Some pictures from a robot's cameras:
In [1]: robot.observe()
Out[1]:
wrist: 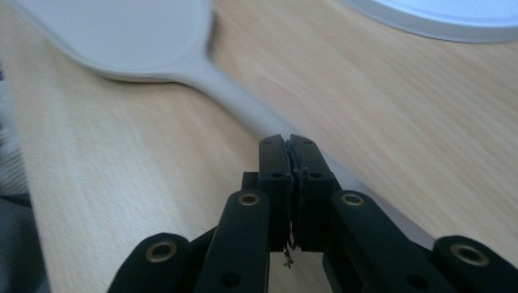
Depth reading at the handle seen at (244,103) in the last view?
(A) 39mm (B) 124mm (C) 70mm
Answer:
B
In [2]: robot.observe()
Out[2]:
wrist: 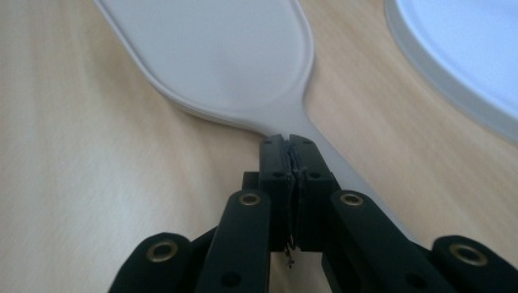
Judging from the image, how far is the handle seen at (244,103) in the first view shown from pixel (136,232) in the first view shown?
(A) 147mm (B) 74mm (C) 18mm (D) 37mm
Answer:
B
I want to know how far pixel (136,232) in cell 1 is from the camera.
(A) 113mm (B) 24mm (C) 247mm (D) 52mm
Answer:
A
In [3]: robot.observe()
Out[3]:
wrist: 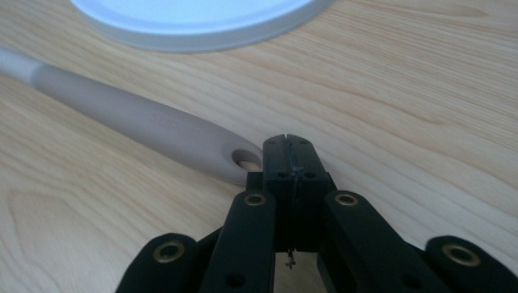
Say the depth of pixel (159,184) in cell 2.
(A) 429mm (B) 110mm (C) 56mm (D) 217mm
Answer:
B
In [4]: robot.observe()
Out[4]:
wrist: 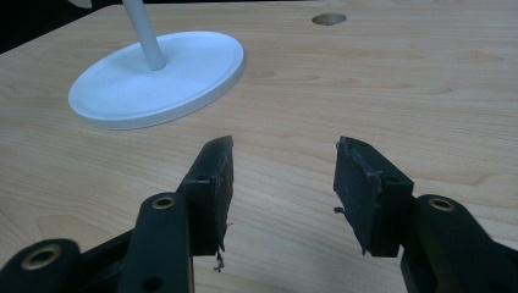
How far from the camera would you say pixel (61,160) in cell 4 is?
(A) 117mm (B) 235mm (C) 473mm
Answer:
B
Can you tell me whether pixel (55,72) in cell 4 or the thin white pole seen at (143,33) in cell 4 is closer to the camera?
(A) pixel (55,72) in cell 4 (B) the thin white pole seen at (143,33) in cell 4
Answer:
B
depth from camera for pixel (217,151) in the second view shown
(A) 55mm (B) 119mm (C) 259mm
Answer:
B
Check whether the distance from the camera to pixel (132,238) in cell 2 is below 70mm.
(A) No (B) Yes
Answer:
A
